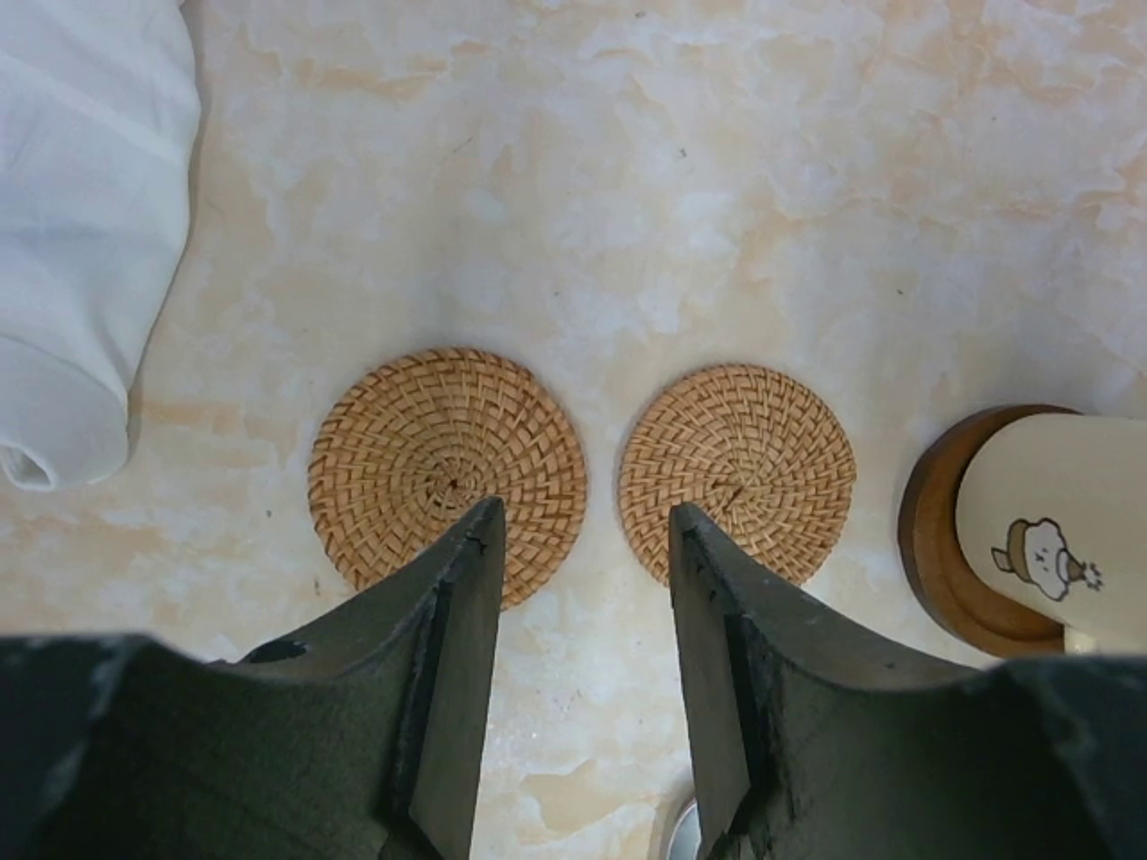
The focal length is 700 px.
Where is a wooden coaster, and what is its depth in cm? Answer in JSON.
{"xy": [448, 429], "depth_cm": 27.6}
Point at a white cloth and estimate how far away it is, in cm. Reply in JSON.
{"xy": [97, 72], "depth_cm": 24.5}
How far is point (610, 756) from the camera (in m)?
0.29
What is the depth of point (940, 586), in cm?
29.0
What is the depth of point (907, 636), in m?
0.30
